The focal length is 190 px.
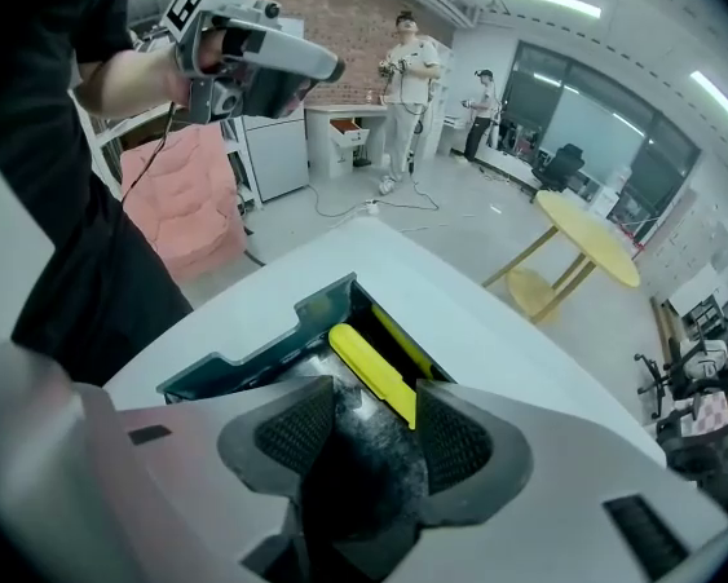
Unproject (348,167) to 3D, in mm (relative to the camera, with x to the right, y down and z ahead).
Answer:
(-201, -1516, 2146)

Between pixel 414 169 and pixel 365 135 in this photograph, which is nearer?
pixel 365 135

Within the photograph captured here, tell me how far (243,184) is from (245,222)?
0.426m

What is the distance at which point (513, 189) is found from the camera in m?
2.516

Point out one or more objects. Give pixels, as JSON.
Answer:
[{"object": "yellow bar", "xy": [374, 372]}, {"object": "dark speckled rounded handle", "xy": [365, 458]}, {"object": "box", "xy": [325, 310]}]

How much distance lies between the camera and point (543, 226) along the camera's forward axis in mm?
1915

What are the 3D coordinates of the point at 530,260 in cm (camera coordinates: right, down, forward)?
(156.7, -28.3, 148.0)

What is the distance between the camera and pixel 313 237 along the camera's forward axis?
1.440 m

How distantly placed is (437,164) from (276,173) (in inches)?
96.98

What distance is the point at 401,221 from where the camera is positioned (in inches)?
64.03

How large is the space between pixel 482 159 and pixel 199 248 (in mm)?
4455

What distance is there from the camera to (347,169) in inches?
84.87

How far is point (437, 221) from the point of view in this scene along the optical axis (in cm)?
167.7

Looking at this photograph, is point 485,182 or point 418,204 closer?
point 418,204

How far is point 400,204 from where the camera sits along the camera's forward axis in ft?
5.872

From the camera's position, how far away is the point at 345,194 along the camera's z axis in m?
1.854

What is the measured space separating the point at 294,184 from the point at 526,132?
410.0 cm
